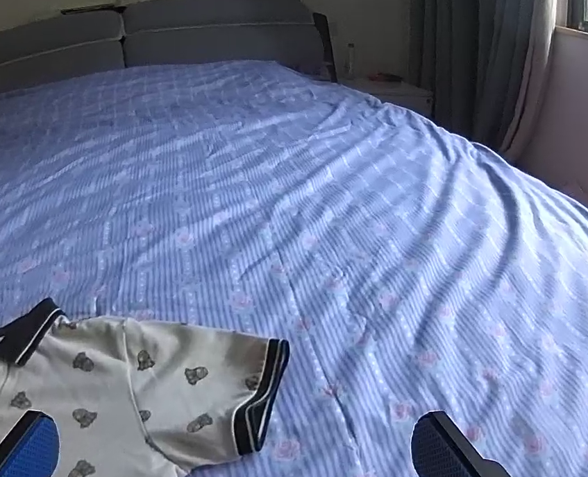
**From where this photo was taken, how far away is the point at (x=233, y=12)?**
175.9cm

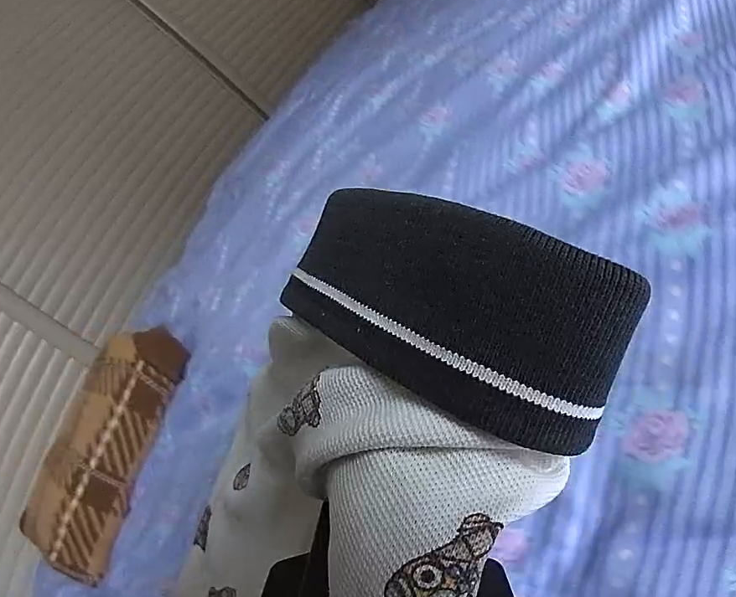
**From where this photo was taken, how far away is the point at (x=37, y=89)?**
105.2cm

